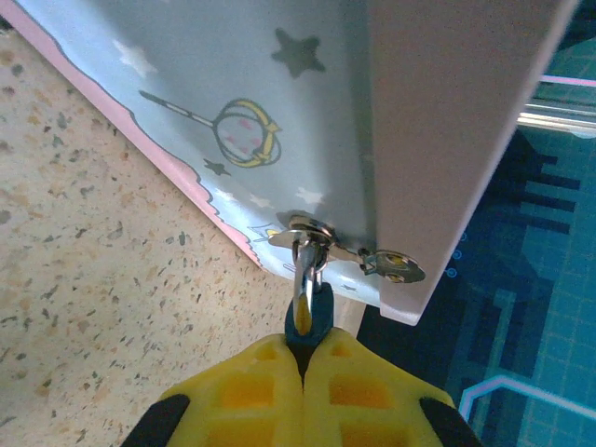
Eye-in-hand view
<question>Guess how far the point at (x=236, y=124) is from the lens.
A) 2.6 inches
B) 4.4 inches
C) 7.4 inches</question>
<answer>A</answer>
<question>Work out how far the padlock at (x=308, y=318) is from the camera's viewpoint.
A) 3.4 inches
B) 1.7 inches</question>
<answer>A</answer>
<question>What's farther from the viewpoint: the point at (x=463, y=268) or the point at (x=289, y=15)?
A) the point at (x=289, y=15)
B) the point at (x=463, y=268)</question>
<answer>B</answer>
